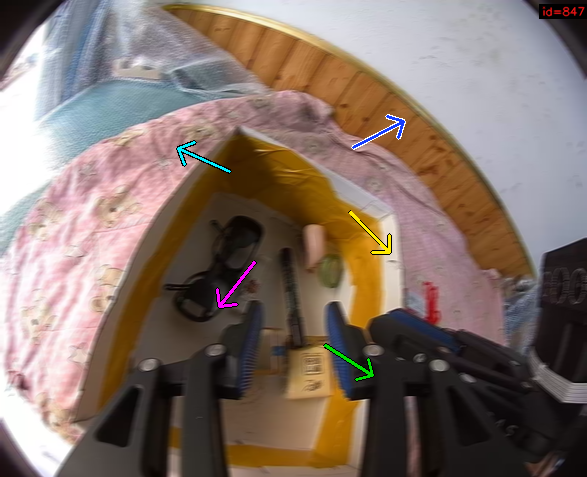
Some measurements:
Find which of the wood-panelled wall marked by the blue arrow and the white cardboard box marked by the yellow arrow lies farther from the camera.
wood-panelled wall
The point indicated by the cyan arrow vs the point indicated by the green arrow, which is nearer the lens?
point indicated by the green arrow
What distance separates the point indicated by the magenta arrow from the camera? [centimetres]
22.8
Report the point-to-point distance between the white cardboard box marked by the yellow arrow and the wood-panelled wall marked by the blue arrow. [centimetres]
44.2
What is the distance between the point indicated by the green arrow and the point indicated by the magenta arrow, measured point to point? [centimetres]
19.4
